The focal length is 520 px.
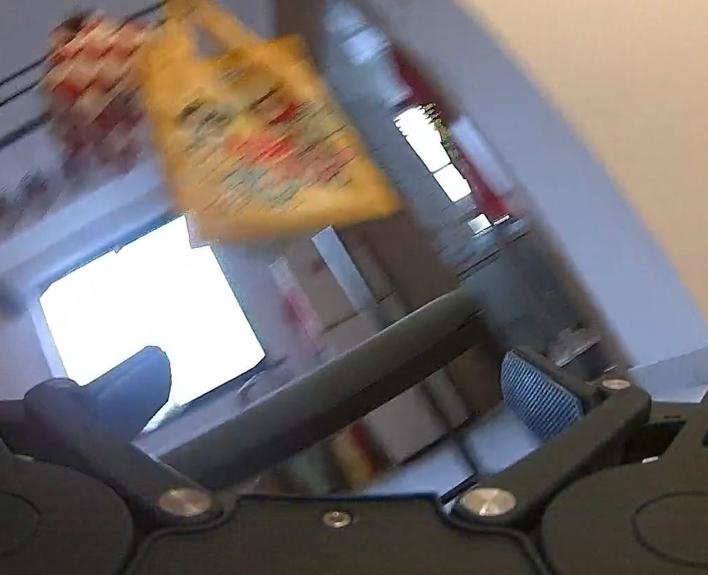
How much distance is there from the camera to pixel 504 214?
1.492m

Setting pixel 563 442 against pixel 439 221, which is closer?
pixel 563 442

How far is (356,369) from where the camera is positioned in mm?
454

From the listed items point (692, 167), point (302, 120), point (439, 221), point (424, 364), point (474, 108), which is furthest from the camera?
point (439, 221)

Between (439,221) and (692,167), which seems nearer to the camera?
(692,167)

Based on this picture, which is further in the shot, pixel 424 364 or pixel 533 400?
pixel 424 364

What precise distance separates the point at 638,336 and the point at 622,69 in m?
0.684

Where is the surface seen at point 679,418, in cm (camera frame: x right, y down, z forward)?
(5.7, 2.5, 7.7)

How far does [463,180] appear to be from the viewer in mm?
1593

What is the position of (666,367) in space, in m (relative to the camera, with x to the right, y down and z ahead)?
(0.778, 0.219, 1.116)

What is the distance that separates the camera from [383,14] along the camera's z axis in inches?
58.09

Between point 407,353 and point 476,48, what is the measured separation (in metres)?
1.034

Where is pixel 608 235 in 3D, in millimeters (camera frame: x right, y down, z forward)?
(610, -112, 1131)

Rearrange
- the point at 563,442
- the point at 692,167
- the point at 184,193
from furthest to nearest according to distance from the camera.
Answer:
the point at 692,167 → the point at 184,193 → the point at 563,442

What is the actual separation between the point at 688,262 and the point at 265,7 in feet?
7.463

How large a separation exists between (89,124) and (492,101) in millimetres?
988

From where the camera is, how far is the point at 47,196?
245.4 cm

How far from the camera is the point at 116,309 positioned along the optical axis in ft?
10.699

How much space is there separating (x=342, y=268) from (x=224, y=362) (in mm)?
1041

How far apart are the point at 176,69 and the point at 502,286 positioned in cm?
240.8

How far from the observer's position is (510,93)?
3.901ft

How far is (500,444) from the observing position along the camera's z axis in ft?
6.144

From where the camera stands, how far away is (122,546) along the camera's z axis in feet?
0.158
